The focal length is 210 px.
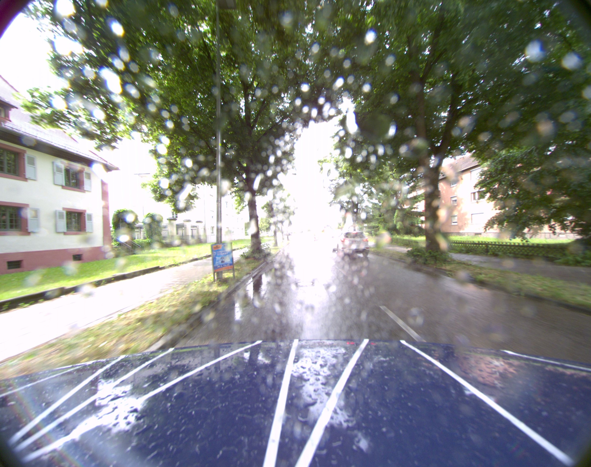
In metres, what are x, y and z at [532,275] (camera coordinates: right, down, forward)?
(7.74, 1.29, 6.80)

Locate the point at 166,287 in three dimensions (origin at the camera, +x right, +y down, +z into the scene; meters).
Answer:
(-4.06, 1.61, 6.47)

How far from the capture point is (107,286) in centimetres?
653

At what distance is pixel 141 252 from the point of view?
18700mm

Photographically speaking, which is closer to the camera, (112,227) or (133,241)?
(112,227)

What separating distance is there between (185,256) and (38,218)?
7.87 m

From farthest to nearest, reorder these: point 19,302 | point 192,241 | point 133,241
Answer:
point 192,241
point 133,241
point 19,302

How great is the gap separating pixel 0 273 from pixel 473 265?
2219 centimetres

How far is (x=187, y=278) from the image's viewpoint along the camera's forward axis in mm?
7821

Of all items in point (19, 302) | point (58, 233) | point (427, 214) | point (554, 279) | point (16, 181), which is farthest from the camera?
point (58, 233)

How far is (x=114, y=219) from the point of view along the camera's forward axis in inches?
690

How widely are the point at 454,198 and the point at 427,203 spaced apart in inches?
1075

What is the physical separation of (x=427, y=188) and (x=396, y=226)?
81.4 feet

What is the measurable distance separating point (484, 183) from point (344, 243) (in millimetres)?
10611

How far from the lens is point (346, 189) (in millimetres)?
21895

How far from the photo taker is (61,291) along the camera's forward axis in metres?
6.27

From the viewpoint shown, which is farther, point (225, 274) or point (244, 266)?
point (244, 266)

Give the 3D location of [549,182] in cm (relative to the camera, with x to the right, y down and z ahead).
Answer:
(1216, -255, 996)

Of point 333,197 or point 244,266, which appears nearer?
point 244,266

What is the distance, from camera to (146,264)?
11.4 meters

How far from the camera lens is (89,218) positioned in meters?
14.9

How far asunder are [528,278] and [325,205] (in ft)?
56.5

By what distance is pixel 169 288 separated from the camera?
21.3 feet
